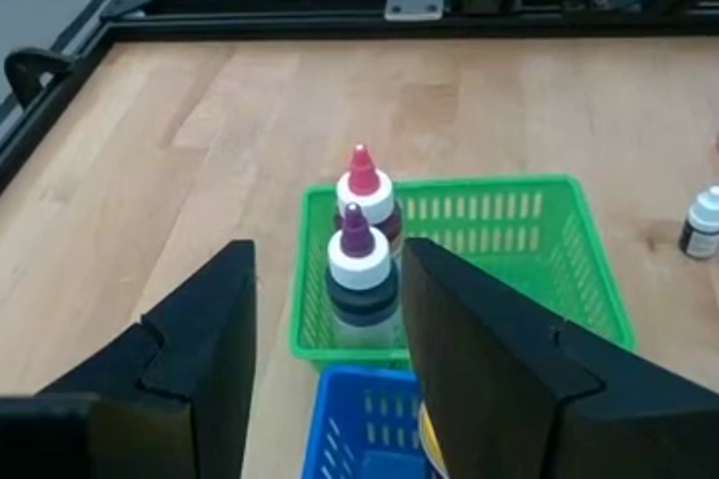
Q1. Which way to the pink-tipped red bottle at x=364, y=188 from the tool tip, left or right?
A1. right

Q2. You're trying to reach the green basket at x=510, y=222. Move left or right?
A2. right

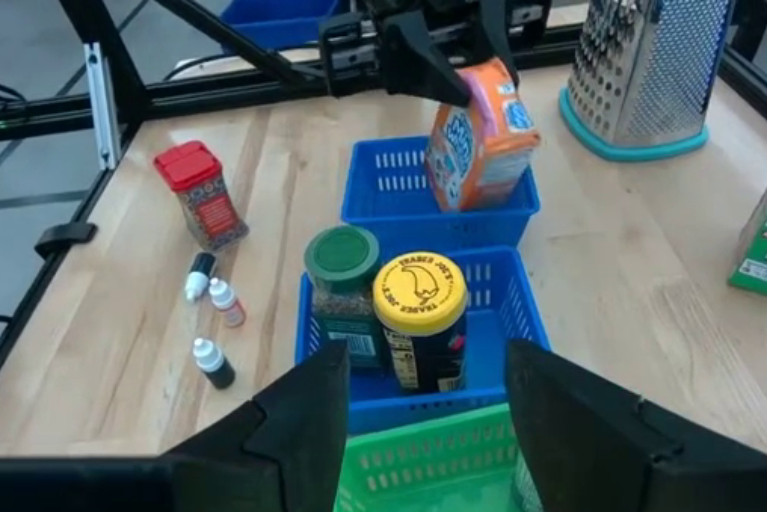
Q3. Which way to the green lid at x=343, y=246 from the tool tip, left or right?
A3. left

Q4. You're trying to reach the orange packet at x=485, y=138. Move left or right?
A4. right

